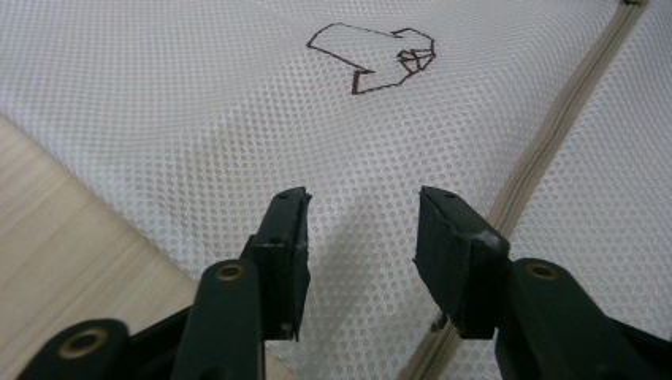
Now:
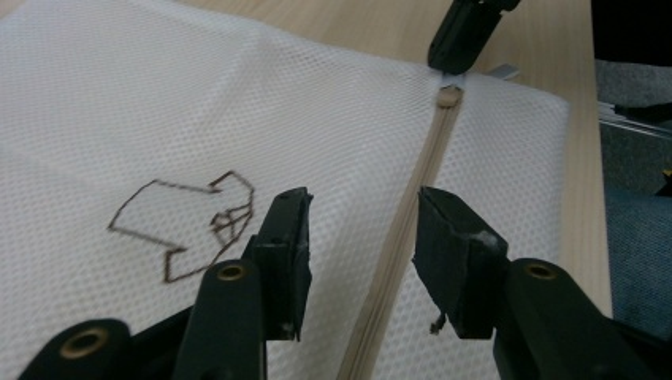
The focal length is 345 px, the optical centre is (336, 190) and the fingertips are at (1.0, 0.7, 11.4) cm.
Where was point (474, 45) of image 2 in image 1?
out of view
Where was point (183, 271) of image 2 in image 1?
[371, 85]
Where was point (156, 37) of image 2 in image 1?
out of view
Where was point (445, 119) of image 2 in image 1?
[627, 16]
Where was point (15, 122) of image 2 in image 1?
out of view
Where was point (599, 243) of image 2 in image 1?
out of view
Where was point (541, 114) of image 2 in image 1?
out of view
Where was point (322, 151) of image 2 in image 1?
[495, 25]
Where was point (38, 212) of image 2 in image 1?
[244, 29]
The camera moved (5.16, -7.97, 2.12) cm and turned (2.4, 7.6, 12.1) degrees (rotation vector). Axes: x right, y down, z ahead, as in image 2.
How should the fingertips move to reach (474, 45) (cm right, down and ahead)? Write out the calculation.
Same point in image 1: out of view, so can't triangulate
Depth by eye ≈ 19.1 cm
Right of the camera = (x - centre x) · depth / focal length = (474 - 336) · 19.1 / 345 = 7.6 cm
Down from the camera = (y - centre y) · depth / focal length = (45 - 190) · 19.1 / 345 = -8.0 cm
Offset = (right, down, depth) - fingertips = (7.6, -8.0, 19.1) - (1.0, 0.7, 11.4) = (6.6, -8.7, 7.7) cm
Would closing now pinch that exact spot? no
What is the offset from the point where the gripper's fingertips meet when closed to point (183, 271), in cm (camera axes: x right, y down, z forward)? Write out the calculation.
Same point in image 1: (371, 85)
Lens distortion: small
With the camera's turn undone = (371, 85) rotated by (-2.4, -7.6, -12.1) degrees = (304, 100)
Parallax in y = 100 - 271 = -171 px
Pixels from centre = 100 - 190 = -90 px
Depth = (focal length · move down - pixels from centre · move ahead) / parallax = (345 · (-7.97) - (-90) · 2.12) / (-171) = (-2749.65 - (-190.8)) / (-171) = -2558.85 / (-171) = 15.0 cm
Right of the camera = (x - centre x) · depth / focal length = (183 - 336) · 15.0 / 345 = -6.7 cm
Down from the camera = (y - centre y) · depth / focal length = (271 - 190) · 15.0 / 345 = 3.5 cm
Offset = (right, down, depth) - fingertips = (-6.7, 3.5, 15.0) - (1.0, 0.7, 11.4) = (-7.7, 2.8, 3.6) cm
Would closing now pinch that exact spot? no
